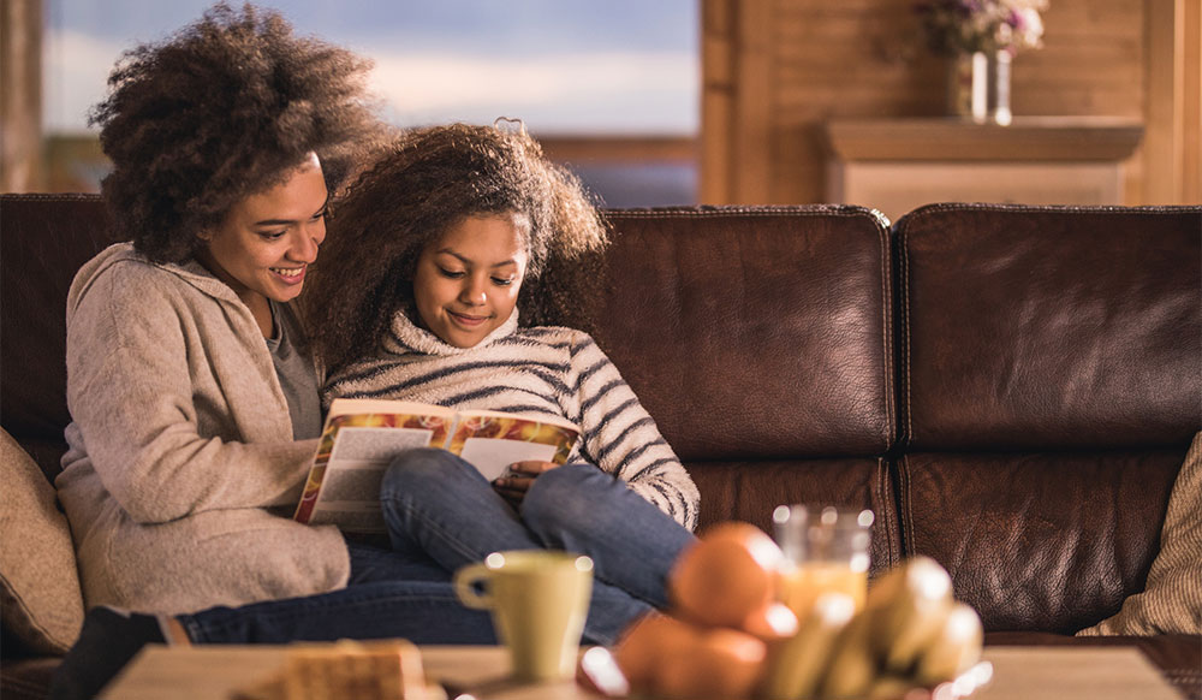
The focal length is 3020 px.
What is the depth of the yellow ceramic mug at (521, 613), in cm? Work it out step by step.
Edge pixels: (453, 585), (593, 585)
Physical span ~ 14.5 cm
Span in pixels = 593 - 453 = 140 px
Distance from the camera = focal length * physical span / span in pixels = 3020 * 14.5 / 140 = 312.8 cm
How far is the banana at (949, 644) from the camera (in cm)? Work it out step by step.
Edge pixels: (974, 610), (925, 685)
Physical span ~ 9.2 cm
Span in pixels = sqrt((974 - 925)**2 + (685 - 610)**2) = 90 px
Distance from the camera = focal length * physical span / span in pixels = 3020 * 9.2 / 90 = 308.7 cm
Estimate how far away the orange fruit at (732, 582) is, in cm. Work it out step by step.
Edge pixels: (671, 576), (777, 575)
Physical span ~ 10.8 cm
Span in pixels = sqrt((777 - 671)**2 + (576 - 575)**2) = 106 px
Distance from the camera = focal length * physical span / span in pixels = 3020 * 10.8 / 106 = 307.7 cm
